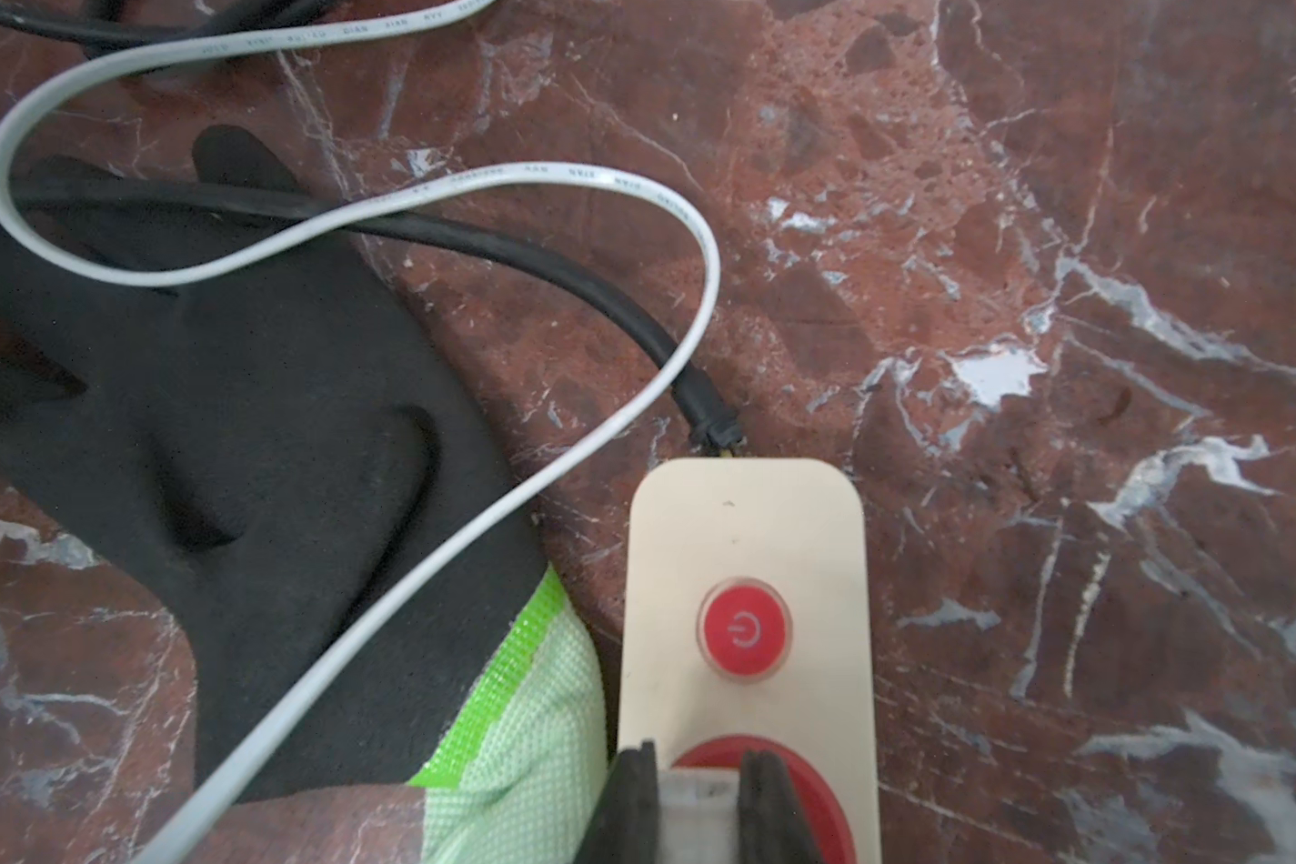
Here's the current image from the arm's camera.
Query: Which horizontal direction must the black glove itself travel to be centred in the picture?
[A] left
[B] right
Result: B
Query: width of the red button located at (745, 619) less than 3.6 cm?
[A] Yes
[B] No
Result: A
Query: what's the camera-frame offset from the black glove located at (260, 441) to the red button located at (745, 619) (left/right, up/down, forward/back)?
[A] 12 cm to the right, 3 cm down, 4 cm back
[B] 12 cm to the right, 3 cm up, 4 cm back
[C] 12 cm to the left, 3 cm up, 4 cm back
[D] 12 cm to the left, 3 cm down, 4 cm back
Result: A
